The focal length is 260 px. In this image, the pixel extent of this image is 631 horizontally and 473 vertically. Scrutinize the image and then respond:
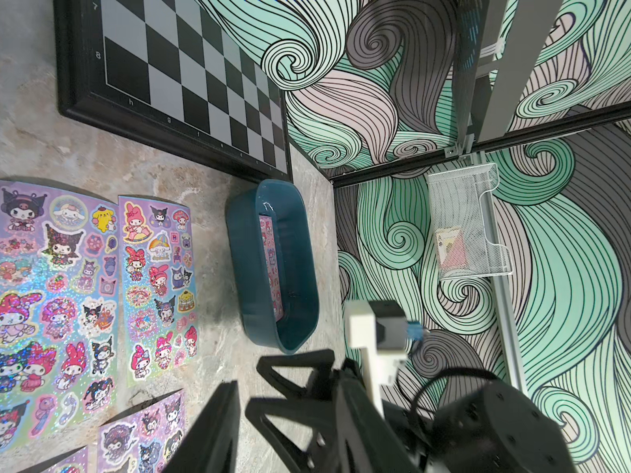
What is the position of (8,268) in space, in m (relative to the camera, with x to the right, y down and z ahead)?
(-0.216, 0.021, 0.165)

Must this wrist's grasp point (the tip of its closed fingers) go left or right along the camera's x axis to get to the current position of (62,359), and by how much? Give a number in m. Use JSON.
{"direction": "left", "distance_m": 0.185}

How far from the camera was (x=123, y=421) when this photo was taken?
0.718 ft

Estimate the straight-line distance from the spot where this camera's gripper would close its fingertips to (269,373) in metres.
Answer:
0.209

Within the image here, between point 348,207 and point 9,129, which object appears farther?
point 348,207

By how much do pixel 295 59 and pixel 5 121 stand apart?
426mm

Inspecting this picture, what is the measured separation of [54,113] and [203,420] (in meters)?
0.271

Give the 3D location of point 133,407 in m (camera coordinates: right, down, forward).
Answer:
(-0.172, 0.151, 0.230)

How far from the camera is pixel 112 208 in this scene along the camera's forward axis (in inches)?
9.20

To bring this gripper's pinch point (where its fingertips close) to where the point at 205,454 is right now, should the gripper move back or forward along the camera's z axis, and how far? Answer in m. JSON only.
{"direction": "back", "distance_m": 0.033}

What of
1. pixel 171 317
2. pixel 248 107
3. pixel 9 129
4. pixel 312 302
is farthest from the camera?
pixel 312 302

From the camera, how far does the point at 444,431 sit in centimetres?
22.5

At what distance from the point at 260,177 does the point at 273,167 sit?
0.027 m

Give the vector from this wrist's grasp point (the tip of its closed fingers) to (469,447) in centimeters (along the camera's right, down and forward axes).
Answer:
(12.2, 9.3, 11.1)

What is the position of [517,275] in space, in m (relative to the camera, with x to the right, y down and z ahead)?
(0.518, 0.096, 0.743)

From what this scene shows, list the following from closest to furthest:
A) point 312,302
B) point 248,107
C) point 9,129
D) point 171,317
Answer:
point 9,129
point 171,317
point 248,107
point 312,302

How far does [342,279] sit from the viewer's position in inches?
35.83

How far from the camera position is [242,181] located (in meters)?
0.434

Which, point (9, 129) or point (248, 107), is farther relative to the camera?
point (248, 107)

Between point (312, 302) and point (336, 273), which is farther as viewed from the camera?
point (336, 273)

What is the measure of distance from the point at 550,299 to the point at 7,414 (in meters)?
0.958

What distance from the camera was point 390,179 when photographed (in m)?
0.899

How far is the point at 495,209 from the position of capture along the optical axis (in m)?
0.783

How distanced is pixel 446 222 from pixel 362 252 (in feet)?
0.847

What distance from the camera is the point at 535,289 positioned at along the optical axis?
726mm

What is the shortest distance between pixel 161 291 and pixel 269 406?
0.156 metres

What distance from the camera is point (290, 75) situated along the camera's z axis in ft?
1.693
